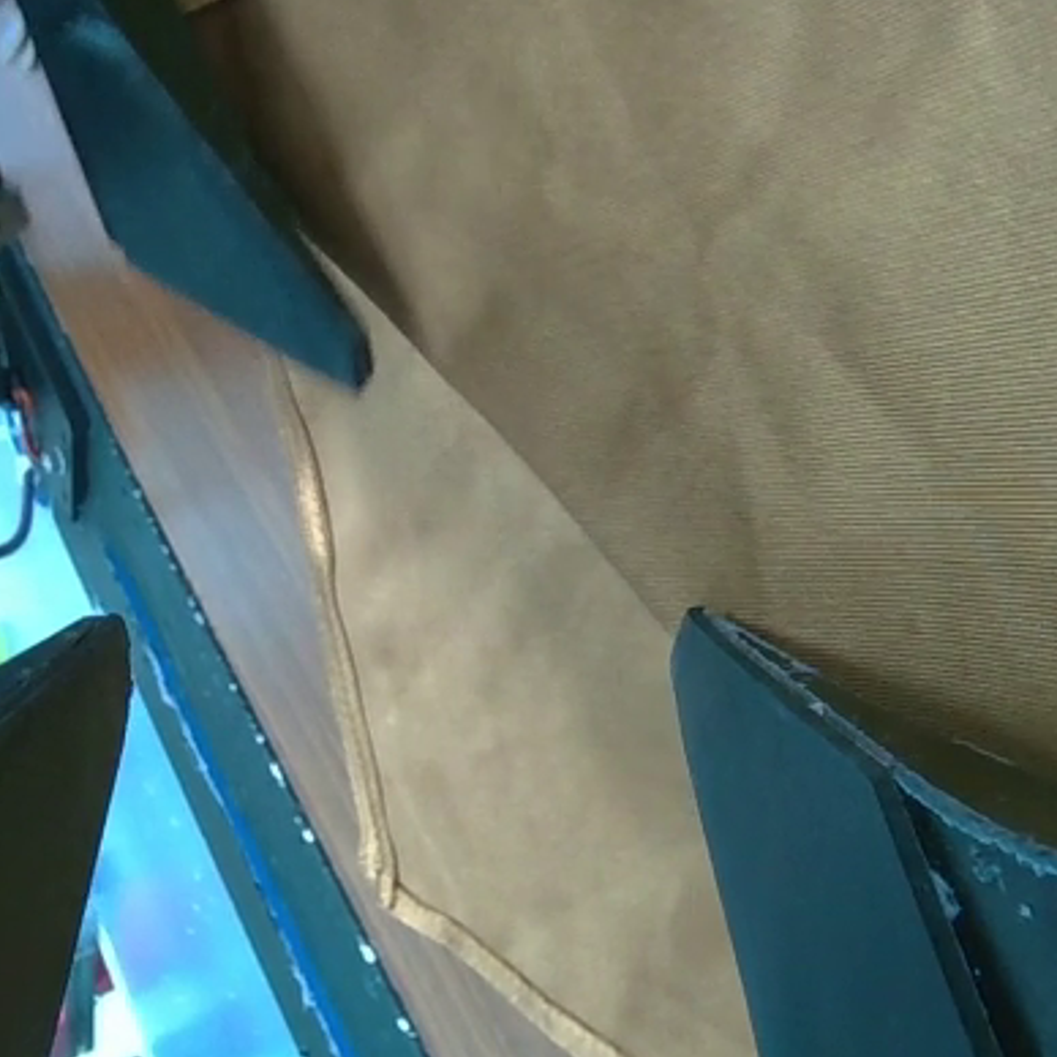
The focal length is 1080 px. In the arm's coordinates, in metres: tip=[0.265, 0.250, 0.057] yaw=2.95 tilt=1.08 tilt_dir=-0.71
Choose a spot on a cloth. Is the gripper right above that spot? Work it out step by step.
Cloth: pixel (796, 192)
Going straight down, the gripper lands at: (636, 561)
Error right in the picture ≈ 0.022 m
Error up in the picture ≈ 0.059 m
Picture right, in the arm's axes = (cos(yaw), sin(yaw)) = (cos(2.95), sin(2.95)) = (-0.982, 0.190)
Picture up, in the arm's axes = (-sin(yaw), cos(yaw)) = (-0.190, -0.982)
Move = error right × picture right + error up × picture up = 0.022 × (-0.982, 0.190) + 0.059 × (-0.190, -0.982) = (-0.033, -0.054) m
New position = tip + move = (0.265, 0.250) + (-0.033, -0.054) = (0.232, 0.196) m
Length of the move = √((-0.033)² + (-0.054)²) = 0.063 m
Lined up (within 0.02 m)? 0.063 ≥ 0.02, so no
